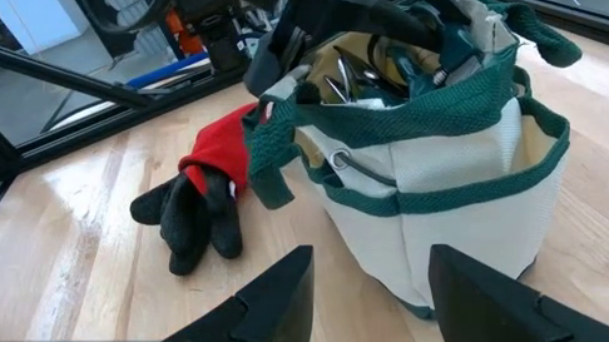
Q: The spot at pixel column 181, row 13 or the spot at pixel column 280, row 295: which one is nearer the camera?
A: The spot at pixel column 280, row 295.
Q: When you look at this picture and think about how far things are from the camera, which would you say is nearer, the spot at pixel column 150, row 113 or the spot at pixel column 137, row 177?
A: The spot at pixel column 137, row 177.
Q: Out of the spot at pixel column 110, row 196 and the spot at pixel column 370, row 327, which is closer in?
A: The spot at pixel column 370, row 327.
